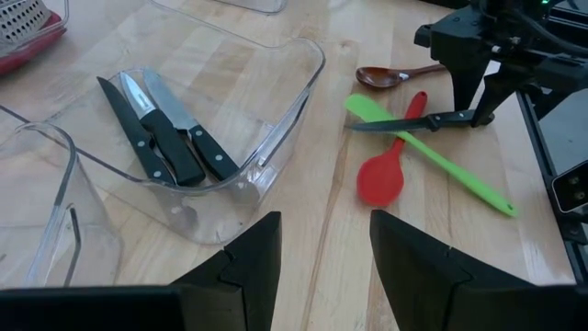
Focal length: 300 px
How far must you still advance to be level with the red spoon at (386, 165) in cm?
Roughly 17.1 centimetres.
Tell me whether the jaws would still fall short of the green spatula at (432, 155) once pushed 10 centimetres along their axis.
Yes.
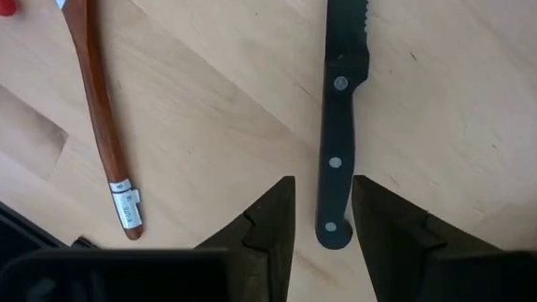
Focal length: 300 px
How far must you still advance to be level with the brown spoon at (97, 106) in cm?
Roughly 6.7 centimetres.
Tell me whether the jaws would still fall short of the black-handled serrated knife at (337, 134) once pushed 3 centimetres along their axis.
Yes.
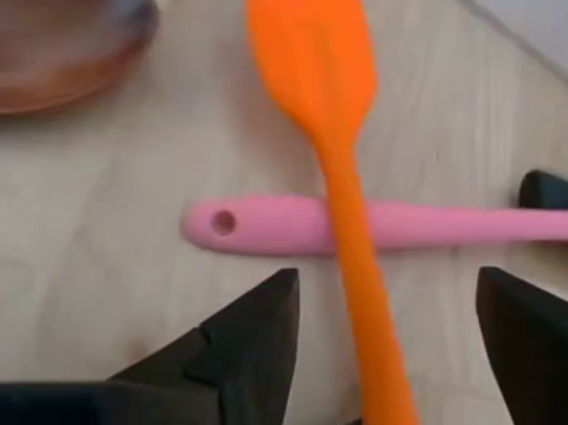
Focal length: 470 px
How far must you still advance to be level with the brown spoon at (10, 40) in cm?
Roughly 3.1 centimetres.
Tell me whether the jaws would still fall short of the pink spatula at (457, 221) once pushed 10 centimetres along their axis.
No.
